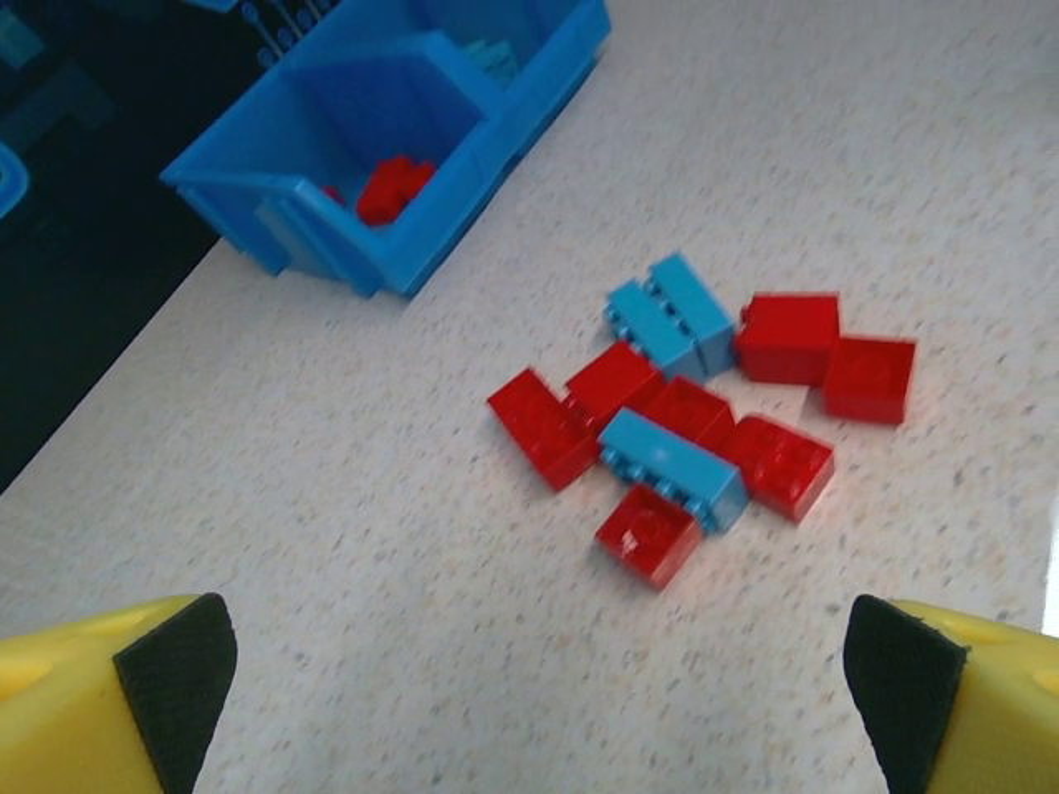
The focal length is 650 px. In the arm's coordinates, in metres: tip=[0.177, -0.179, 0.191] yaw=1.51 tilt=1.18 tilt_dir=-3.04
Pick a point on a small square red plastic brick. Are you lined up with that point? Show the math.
Small square red plastic brick: pixel (649, 533)
Going straight down, the gripper lands: below the picture
Offset right in the picture ≈ -0.015 m
Offset up in the picture ≈ 0.093 m
Picture right, in the arm's axes = (cos(yaw), sin(yaw)) = (cos(1.51), sin(1.51)) = (0.061, 0.998)
Picture up, in the arm's axes = (-sin(yaw), cos(yaw)) = (-0.998, 0.061)
Move = offset right × picture right + offset up × picture up = -0.015 × (0.061, 0.998) + 0.093 × (-0.998, 0.061) = (-0.094, -0.009) m
New position = tip + move = (0.177, -0.179) + (-0.094, -0.009) = (0.083, -0.188) m
Distance to move = √((-0.094)² + (-0.009)²) = 0.094 m
Lined up (within 0.02 m)? 0.094 ≥ 0.02, so no
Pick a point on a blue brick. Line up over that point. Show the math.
Blue brick: pixel (689, 475)
Going straight down, the gripper lands: below the picture
Offset right in the picture ≈ 0.006 m
Offset up in the picture ≈ 0.112 m
Picture right, in the arm's axes = (cos(yaw), sin(yaw)) = (cos(1.51), sin(1.51)) = (0.061, 0.998)
Picture up, in the arm's axes = (-sin(yaw), cos(yaw)) = (-0.998, 0.061)
Move = offset right × picture right + offset up × picture up = 0.006 × (0.061, 0.998) + 0.112 × (-0.998, 0.061) = (-0.111, 0.013) m
New position = tip + move = (0.177, -0.179) + (-0.111, 0.013) = (0.066, -0.166) m
Distance to move = √((-0.111)² + 0.013²) = 0.112 m
Lined up already (within 0.02 m)? 0.112 ≥ 0.02, so no
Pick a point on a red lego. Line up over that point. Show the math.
Red lego: pixel (788, 467)
Going straight down, the gripper lands: below the picture
Offset right in the picture ≈ 0.045 m
Offset up in the picture ≈ 0.113 m
Picture right, in the arm's axes = (cos(yaw), sin(yaw)) = (cos(1.51), sin(1.51)) = (0.061, 0.998)
Picture up, in the arm's axes = (-sin(yaw), cos(yaw)) = (-0.998, 0.061)
Move = offset right × picture right + offset up × picture up = 0.045 × (0.061, 0.998) + 0.113 × (-0.998, 0.061) = (-0.110, 0.052) m
New position = tip + move = (0.177, -0.179) + (-0.110, 0.052) = (0.067, -0.127) m
Distance to move = √((-0.110)² + 0.052²) = 0.122 m
Lined up already (within 0.02 m)? 0.122 ≥ 0.02, so no
